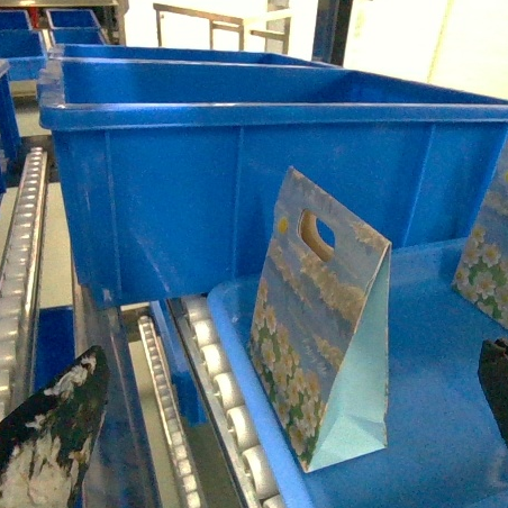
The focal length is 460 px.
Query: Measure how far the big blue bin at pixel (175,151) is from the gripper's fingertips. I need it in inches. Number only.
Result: 10.7
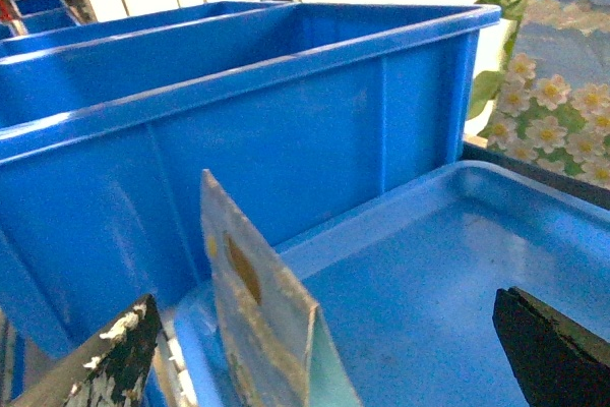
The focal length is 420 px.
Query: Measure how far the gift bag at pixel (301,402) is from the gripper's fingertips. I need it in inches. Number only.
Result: 2.5
